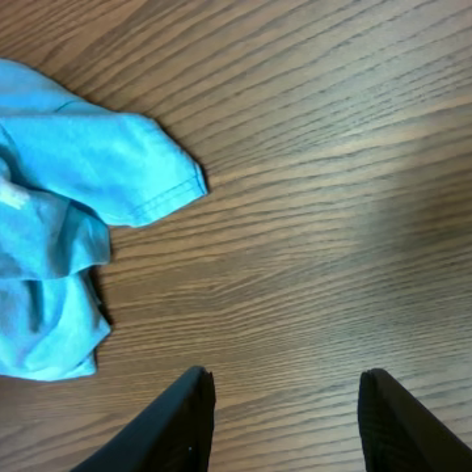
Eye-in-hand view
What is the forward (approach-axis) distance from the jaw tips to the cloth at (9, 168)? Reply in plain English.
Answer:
204 mm from the fingertips.
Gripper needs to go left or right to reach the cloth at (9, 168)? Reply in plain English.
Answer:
Left, as far as I can tell.
